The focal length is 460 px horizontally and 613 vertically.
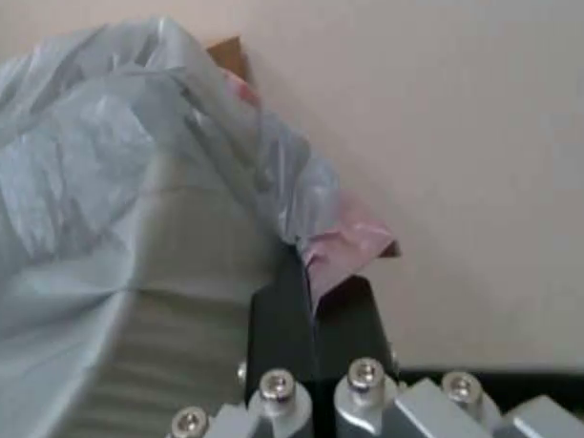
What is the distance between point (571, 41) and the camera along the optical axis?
0.53 m

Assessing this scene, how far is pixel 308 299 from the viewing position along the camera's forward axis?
0.365ft

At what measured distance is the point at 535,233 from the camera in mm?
604

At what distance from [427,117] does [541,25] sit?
0.15 meters

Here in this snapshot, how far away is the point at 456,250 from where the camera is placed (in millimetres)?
639

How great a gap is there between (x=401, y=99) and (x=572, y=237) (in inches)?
9.91

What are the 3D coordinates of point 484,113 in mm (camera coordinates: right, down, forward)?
(240, -100, 579)

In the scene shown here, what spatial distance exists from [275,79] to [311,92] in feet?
0.18

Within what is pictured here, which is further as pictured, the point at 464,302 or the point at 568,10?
the point at 464,302

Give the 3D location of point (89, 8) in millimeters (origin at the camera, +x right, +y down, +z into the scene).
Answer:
(-306, -238, 674)

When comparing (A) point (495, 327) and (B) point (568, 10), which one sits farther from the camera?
(A) point (495, 327)

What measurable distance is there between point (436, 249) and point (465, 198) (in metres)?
0.07

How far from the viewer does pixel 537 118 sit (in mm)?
566

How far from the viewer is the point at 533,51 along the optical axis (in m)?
0.54

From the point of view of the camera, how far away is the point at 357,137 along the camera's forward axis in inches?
24.71

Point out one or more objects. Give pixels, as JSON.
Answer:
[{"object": "bag", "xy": [31, 217]}]

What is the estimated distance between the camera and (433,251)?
0.64 metres
